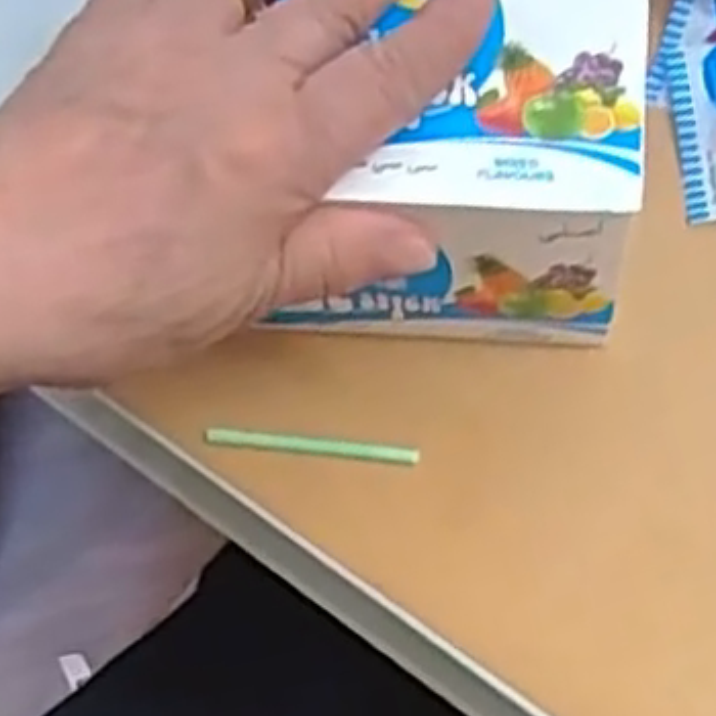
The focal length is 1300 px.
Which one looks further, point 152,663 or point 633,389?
point 152,663

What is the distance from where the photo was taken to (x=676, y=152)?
1.367ft

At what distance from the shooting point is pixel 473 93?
13.47 inches

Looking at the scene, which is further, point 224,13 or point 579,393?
point 579,393

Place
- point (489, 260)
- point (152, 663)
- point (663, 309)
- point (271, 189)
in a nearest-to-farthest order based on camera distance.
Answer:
point (271, 189) → point (489, 260) → point (663, 309) → point (152, 663)

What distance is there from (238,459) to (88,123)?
10.9 centimetres

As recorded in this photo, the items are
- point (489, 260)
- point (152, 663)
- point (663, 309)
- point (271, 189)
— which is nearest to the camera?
point (271, 189)

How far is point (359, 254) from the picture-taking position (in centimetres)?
32.9

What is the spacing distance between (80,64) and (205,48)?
0.098ft

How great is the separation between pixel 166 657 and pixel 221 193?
0.266 m

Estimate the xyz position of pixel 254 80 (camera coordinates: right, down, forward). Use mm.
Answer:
(-25, -66, 319)

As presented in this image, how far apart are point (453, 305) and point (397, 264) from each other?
3.7 centimetres

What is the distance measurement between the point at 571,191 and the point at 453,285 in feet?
0.150

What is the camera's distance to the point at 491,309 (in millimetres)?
365

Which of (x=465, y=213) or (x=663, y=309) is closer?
(x=465, y=213)

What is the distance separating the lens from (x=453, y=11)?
341mm

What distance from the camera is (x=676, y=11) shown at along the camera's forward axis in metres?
0.434

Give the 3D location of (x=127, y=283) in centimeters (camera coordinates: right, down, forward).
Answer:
(-5.2, -1.7, 30.1)

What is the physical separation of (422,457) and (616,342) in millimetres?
68

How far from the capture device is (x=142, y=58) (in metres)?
0.314

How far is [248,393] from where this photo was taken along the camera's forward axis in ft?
1.250

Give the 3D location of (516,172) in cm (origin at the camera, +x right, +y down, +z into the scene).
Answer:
(4.0, -4.7, 33.1)

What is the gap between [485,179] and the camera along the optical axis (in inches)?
12.98
